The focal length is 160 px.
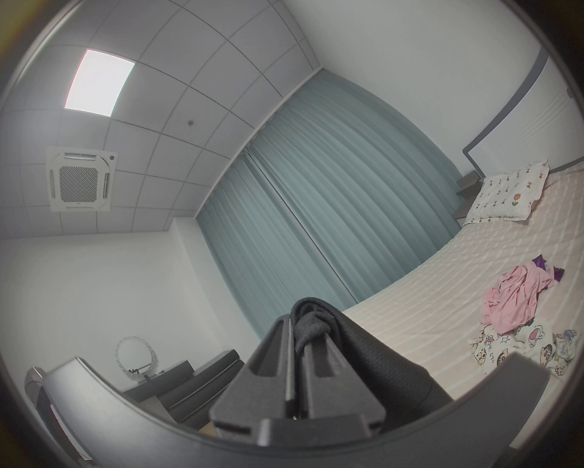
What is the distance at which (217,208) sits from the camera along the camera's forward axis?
8.148 feet

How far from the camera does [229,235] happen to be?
236.5 cm

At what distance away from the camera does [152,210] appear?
6.461ft

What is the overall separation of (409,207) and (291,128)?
1699 millimetres

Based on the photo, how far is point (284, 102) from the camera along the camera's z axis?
182.8 cm

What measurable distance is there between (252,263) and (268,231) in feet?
1.76

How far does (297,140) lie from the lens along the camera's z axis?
70.94 inches

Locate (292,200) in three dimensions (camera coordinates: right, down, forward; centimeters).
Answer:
(0.9, -40.2, 186.1)

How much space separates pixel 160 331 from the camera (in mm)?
1512

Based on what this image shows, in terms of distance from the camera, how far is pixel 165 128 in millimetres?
1232

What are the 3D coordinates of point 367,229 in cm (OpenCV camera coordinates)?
(77.5, -5.4, 149.9)

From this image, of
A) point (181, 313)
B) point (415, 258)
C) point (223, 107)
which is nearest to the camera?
point (415, 258)

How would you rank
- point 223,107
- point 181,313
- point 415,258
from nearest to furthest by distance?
point 415,258 < point 223,107 < point 181,313

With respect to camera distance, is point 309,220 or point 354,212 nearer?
point 354,212

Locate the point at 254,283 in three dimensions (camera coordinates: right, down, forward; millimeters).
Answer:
(-538, 699, 2183)

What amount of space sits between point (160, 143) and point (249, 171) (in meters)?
1.23

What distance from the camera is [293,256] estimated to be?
1882 millimetres

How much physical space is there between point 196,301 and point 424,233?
3116 mm

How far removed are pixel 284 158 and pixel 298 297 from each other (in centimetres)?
172.9

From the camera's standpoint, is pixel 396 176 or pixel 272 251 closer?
pixel 396 176

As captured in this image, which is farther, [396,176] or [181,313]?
[181,313]

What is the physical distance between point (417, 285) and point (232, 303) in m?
2.40

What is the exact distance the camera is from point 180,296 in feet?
6.71
